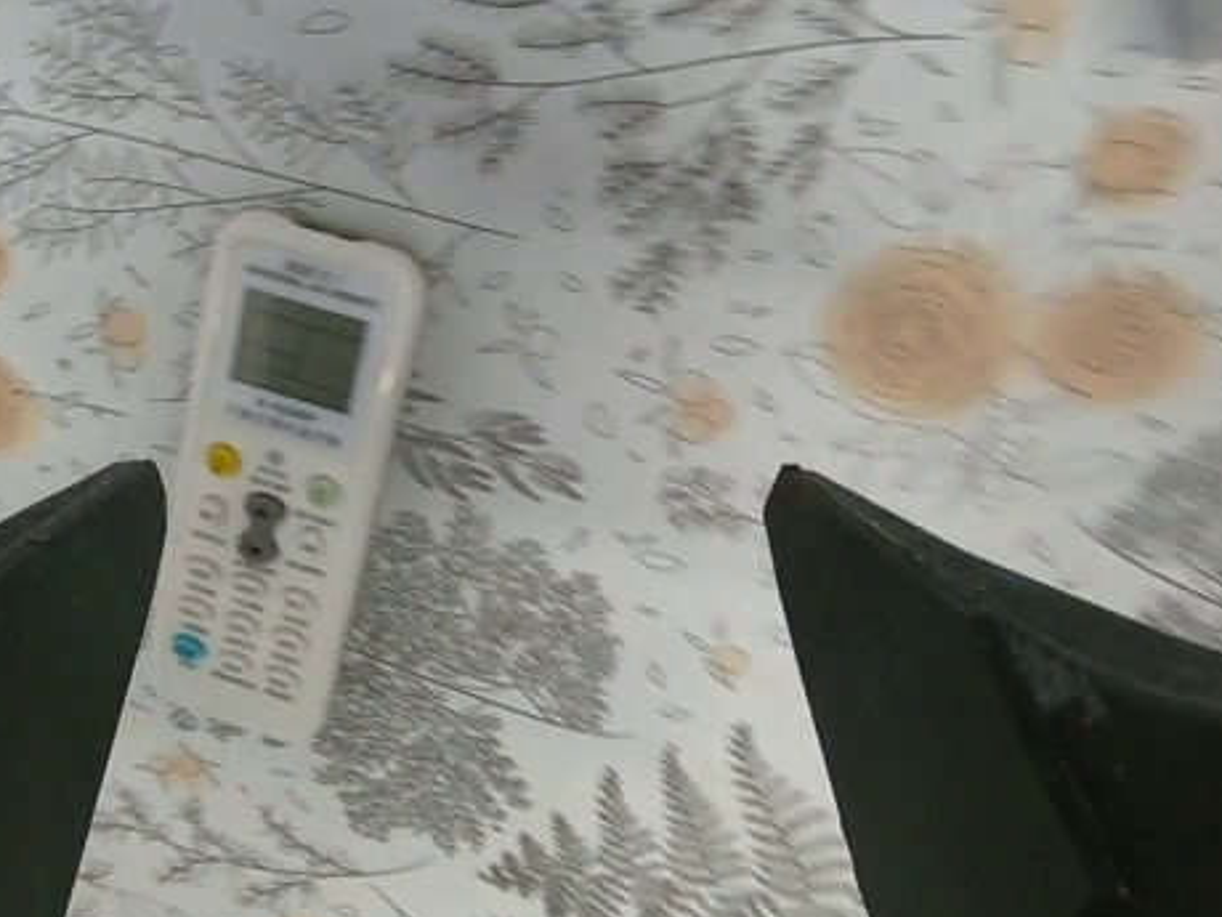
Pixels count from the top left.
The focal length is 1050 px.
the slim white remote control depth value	23.2 cm
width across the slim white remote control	4.8 cm
